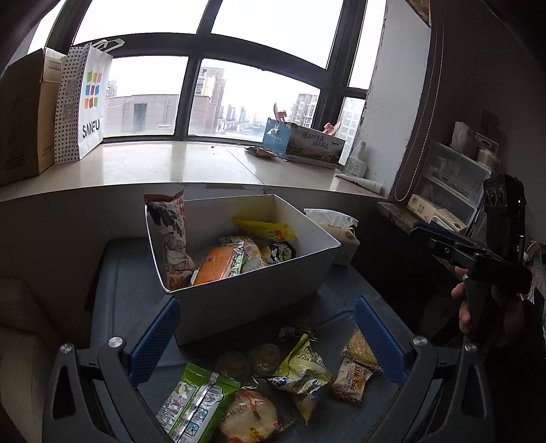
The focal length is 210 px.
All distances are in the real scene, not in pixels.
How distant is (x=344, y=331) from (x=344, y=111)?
1.077 meters

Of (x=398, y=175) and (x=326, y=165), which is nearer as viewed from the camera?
(x=398, y=175)

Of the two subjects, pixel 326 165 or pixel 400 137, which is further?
pixel 326 165

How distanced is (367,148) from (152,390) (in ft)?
3.399

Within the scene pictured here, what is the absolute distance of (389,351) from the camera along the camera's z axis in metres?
0.068

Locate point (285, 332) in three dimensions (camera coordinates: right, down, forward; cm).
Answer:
(2.4, 14.8, 29.9)

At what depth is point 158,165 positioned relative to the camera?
0.474 m

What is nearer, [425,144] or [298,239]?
[298,239]

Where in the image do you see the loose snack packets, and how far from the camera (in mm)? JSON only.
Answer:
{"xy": [300, 375], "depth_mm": 204}

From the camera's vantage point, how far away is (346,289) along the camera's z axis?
1.432 ft

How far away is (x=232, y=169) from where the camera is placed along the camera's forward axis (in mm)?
551

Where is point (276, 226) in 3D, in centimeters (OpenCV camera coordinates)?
(1.4, -1.8, 40.4)

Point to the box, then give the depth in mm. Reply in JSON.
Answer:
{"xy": [253, 296], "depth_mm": 280}

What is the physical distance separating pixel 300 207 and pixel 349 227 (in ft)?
0.493

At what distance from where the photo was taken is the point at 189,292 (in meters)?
0.205

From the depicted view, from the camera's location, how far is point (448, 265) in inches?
18.11

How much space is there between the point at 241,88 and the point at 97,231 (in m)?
0.860

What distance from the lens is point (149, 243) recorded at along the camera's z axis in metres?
0.417

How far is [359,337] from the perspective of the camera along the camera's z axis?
301 millimetres
